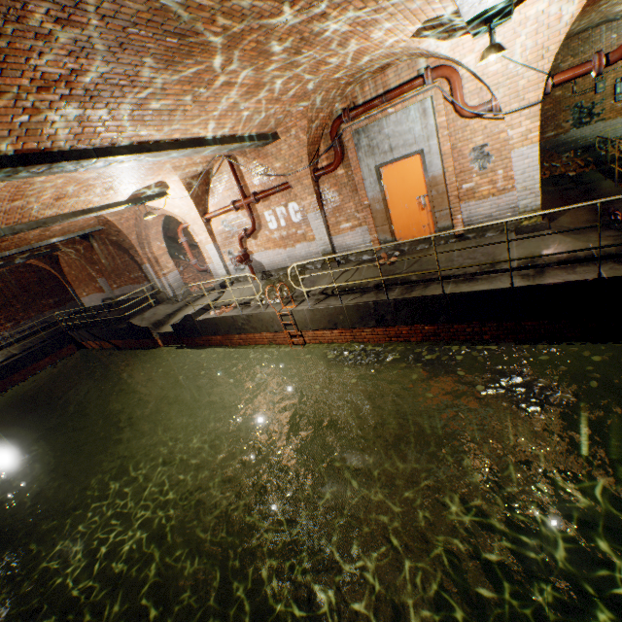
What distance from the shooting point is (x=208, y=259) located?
12961 millimetres

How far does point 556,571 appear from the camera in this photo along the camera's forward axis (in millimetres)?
5984

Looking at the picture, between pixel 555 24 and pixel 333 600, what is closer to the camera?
pixel 555 24

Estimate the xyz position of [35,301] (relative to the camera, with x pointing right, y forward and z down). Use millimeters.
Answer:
(-16985, 19172, -569)

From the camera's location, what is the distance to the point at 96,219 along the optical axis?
12.6 metres

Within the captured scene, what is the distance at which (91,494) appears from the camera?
12719 mm

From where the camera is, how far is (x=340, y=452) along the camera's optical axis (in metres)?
9.87

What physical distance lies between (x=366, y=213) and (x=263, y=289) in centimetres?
454

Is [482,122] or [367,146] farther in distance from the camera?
[367,146]

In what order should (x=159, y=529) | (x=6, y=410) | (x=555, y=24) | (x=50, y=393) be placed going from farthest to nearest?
1. (x=50, y=393)
2. (x=6, y=410)
3. (x=159, y=529)
4. (x=555, y=24)

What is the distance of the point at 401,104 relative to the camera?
7.20 meters

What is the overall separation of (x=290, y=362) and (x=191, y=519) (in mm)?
5999

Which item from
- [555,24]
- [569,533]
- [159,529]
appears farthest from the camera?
[159,529]

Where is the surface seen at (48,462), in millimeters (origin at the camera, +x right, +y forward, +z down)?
(-13419, 15875, 7714)

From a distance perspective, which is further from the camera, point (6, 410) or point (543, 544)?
point (6, 410)

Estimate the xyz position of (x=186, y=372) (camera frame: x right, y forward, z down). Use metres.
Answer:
(-5.81, 14.46, 2.87)

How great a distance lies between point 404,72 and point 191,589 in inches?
545

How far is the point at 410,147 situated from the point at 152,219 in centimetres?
1118

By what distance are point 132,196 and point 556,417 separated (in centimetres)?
1267

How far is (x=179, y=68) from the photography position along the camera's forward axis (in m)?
3.79

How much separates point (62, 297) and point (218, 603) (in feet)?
67.1

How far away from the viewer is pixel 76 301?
2092 cm

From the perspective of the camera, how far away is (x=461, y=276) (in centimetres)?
714
